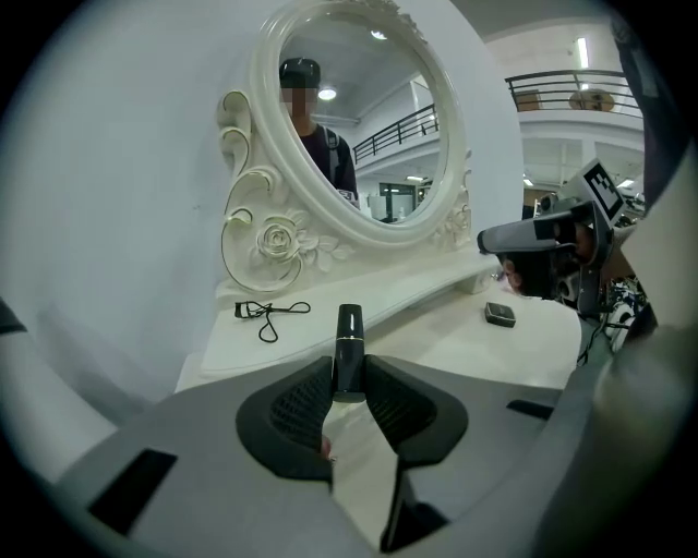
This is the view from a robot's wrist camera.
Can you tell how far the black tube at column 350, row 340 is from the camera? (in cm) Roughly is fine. Approx. 11 centimetres.
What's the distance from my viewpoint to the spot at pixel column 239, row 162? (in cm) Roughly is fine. Approx. 18 centimetres.
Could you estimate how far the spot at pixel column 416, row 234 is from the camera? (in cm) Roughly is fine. Approx. 35 centimetres.
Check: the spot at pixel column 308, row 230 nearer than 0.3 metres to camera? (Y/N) Y.
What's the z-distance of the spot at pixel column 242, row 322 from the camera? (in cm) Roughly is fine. Approx. 20 centimetres.
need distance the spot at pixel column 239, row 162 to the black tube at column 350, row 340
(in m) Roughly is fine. Approx. 0.26 metres.
